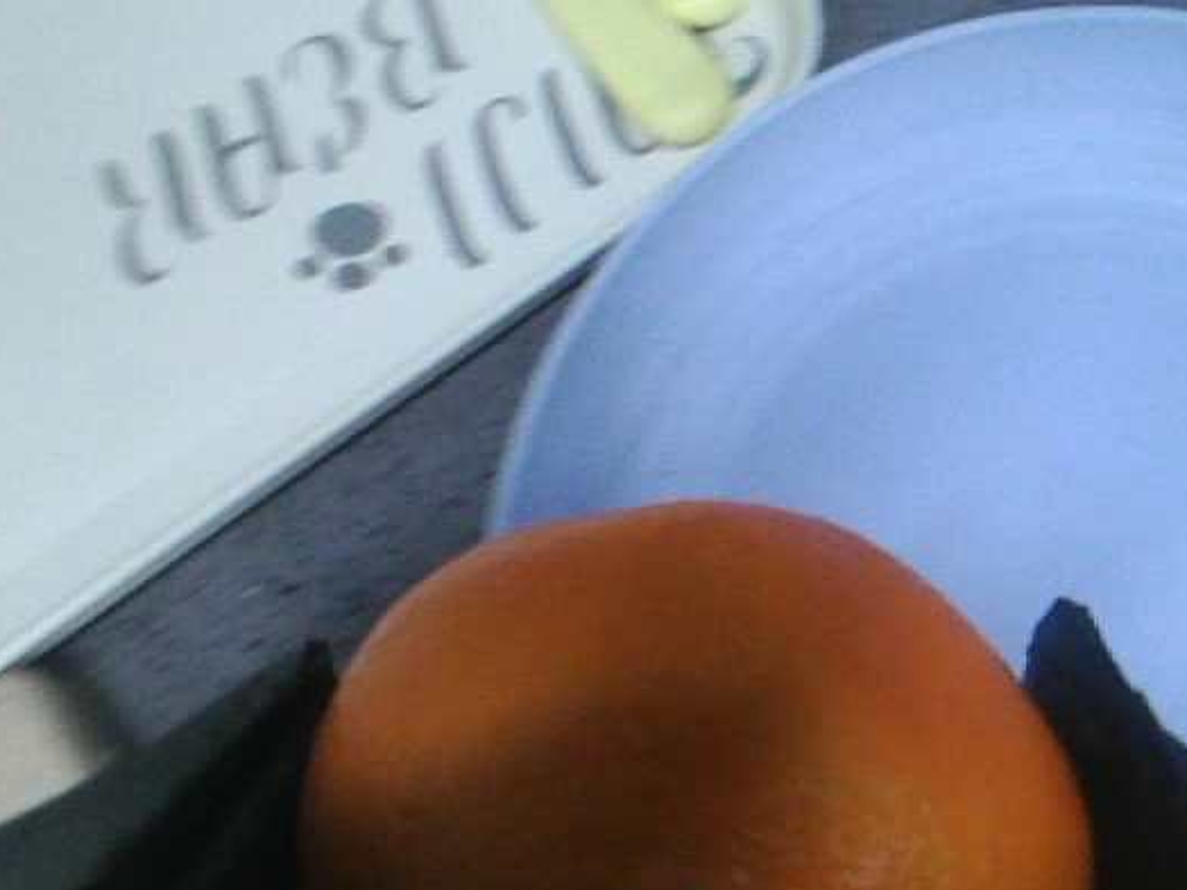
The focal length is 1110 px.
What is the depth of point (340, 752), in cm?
9.0
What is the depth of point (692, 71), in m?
0.233
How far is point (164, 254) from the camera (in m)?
0.220
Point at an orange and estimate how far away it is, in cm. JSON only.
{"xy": [685, 802], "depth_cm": 7.8}
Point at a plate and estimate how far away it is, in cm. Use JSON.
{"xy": [1059, 300], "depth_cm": 22.1}
